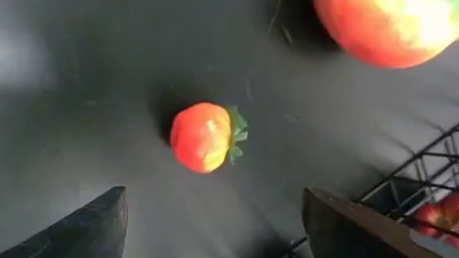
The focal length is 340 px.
(1) If objects in the photo were listed from top to bottom, which of the big orange tomato at pixel (397, 11) or the small red tomato at pixel (208, 126) would come later?
a: the big orange tomato b: the small red tomato
Solution: b
(2) Taking x as the pixel column, increasing rightward, which object would argmin over x return: the small red tomato at pixel (208, 126) or the big orange tomato at pixel (397, 11)?
a: the small red tomato b: the big orange tomato
Solution: a
(3) Is it wrong to say the big orange tomato at pixel (397, 11) isn't to the left of the small red tomato at pixel (208, 126)?
a: no b: yes
Solution: a
